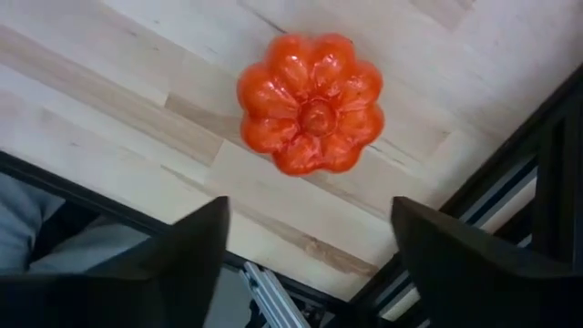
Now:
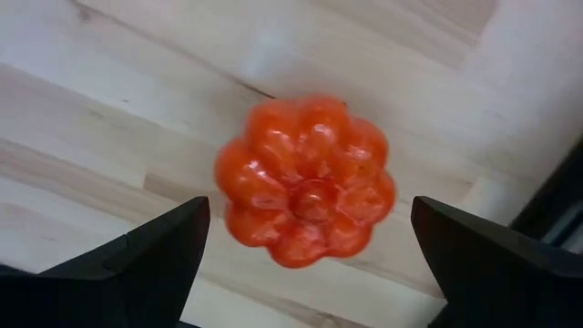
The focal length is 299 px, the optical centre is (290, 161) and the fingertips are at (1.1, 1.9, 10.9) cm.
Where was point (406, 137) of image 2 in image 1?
[398, 85]
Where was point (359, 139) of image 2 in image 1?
[360, 72]
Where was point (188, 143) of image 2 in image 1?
[211, 70]
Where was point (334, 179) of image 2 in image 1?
[337, 101]
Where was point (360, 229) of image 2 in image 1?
[351, 147]
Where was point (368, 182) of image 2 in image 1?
[362, 108]
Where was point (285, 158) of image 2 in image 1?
[299, 79]
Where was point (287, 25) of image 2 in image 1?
out of view
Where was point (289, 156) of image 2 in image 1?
[302, 78]
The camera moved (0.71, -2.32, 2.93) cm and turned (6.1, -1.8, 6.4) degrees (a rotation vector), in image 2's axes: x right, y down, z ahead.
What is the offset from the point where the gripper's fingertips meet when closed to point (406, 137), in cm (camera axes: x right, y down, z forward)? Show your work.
Same point in image 1: (398, 85)
Lens distortion: small
With the camera's turn undone = (398, 85) rotated by (-6.1, 1.8, -6.4) degrees = (399, 106)
Parallax in y = 106 − 137 = -31 px
Pixels from centre = 106 − 161 = -55 px
Depth = (focal length × move down − pixels from centre × move ahead) ÷ parallax = (299 × (-2.32) − (-55) × 2.93) ÷ (-31) = (-693.68 − (-161.15)) ÷ (-31) = -532.53 ÷ (-31) = 17.2 cm
Right of the camera = (x − centre x) × depth ÷ focal length = (406 − 290) × 17.2 ÷ 299 = 6.7 cm
Down from the camera = (y − centre y) × depth ÷ focal length = (137 − 161) × 17.2 ÷ 299 = -1.4 cm
Offset = (right, down, depth) − fingertips = (6.7, -1.4, 17.2) − (1.1, 1.9, 10.9) = (5.6, -3.3, 6.3) cm
Between the fingers? no
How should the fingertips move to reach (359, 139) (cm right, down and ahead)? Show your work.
Same point in image 1: (360, 72)
Lens distortion: small
With the camera's turn undone = (360, 72) rotated by (-6.1, 1.8, -6.4) degrees = (360, 98)
Parallax in y = 98 − 139 = -41 px
Pixels from centre = 98 − 161 = -63 px
Depth = (focal length × move down − pixels from centre × move ahead) ÷ parallax = (299 × (-2.32) − (-63) × 2.93) ÷ (-41) = (-693.68 − (-184.59)) ÷ (-41) = -509.09 ÷ (-41) = 12.4 cm
Right of the camera = (x − centre x) × depth ÷ focal length = (359 − 290) × 12.4 ÷ 299 = 2.9 cm
Down from the camera = (y − centre y) × depth ÷ focal length = (139 − 161) × 12.4 ÷ 299 = -0.9 cm
Offset = (right, down, depth) − fingertips = (2.9, -0.9, 12.4) − (1.1, 1.9, 10.9) = (1.8, -2.8, 1.5) cm
Between the fingers? no
